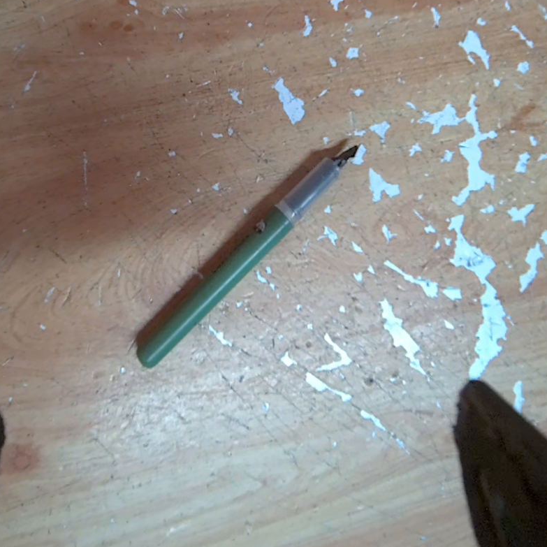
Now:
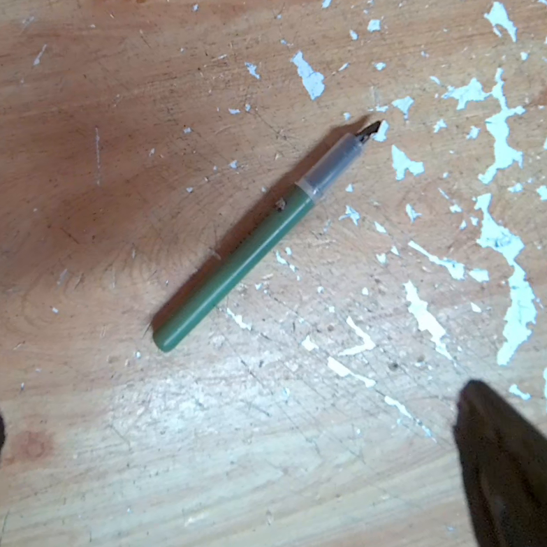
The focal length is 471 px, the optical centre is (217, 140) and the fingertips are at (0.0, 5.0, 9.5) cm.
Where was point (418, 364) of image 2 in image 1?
[393, 379]
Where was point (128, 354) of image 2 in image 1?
[113, 370]
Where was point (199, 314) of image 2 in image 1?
[182, 331]
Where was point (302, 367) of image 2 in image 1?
[281, 382]
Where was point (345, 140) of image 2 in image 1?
[323, 163]
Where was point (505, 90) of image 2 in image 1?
[478, 115]
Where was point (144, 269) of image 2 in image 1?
[129, 287]
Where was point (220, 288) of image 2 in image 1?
[202, 306]
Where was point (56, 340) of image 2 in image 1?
[43, 356]
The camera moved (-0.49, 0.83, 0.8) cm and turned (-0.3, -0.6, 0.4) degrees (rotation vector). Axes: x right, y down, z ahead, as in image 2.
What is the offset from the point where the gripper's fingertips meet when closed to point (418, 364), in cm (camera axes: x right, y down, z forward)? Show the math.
Match in image 1: (393, 379)
Lens distortion: small
Without the rotation = (393, 379) rotated by (0.3, 0.6, -0.4) degrees = (400, 376)
Disparity in x = 400 - 418 = -18 px
Pixels from centre = 400 - 217 = 183 px
Depth = (focal length × move right - pixels from centre × move ahead) / disparity = (471 × (-0.49) - 183 × 0.8) / (-18) = (-230.79 - 146.4) / (-18) = -377.19 / (-18) = 21.0 cm
Right of the camera ≈ 8.9 cm
Down from the camera ≈ 9.3 cm
From the fingertips = (right, down, depth) - fingertips = (8.9, 9.3, 21.0) - (0.0, 5.0, 9.5) = (8.9, 4.3, 11.5) cm
Between the fingers? no
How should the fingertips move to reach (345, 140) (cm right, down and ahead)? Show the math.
Match in image 1: (323, 163)
Lens distortion: small, but non-square pixels can throw off triangulation
Depth ≈ 19.4 cm
Right of the camera = (x - centre x) × depth / focal length = (345 - 217) × 19.4 / 471 = 5.3 cm
Down from the camera = (y - centre y) × depth / focal length = (140 - 140) × 19.4 / 471 = 0.0 cm
From the fingertips = (right, down, depth) - fingertips = (5.3, 0.0, 19.4) - (0.0, 5.0, 9.5) = (5.3, -5.0, 9.9) cm
Between the fingers? no
